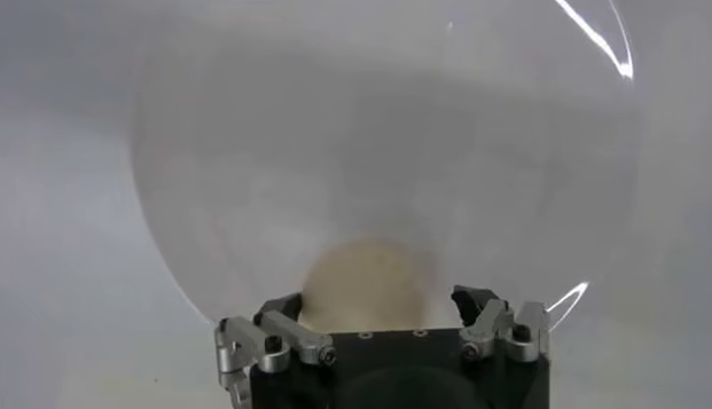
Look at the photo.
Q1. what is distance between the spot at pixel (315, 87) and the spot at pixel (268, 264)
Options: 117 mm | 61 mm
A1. 117 mm

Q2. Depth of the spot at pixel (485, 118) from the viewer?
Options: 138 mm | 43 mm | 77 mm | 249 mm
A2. 249 mm

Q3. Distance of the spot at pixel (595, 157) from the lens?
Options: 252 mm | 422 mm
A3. 252 mm

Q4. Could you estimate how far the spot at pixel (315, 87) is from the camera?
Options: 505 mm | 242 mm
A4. 242 mm

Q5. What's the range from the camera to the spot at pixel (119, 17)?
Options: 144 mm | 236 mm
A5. 236 mm

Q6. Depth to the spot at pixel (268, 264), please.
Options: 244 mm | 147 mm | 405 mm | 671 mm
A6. 244 mm

